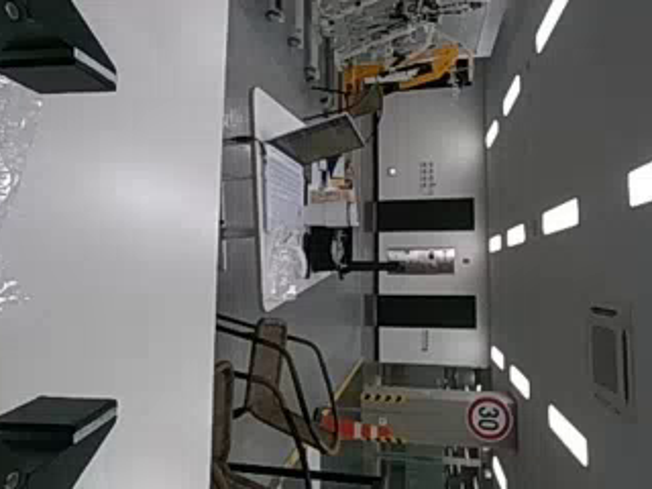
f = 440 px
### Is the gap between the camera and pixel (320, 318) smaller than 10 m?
yes

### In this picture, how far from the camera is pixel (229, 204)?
Its depth is about 2.72 m.

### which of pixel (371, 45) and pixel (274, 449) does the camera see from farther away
Pixel (371, 45), it's more distant.

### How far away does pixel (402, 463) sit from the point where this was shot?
I'd say 9.59 m.

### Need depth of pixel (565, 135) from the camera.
Depth: 4.91 m.

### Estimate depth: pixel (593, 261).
Close to 4.13 m.

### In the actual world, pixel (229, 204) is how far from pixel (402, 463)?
Estimated: 8.79 m.

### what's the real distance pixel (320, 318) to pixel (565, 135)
About 3.55 m, straight-line.

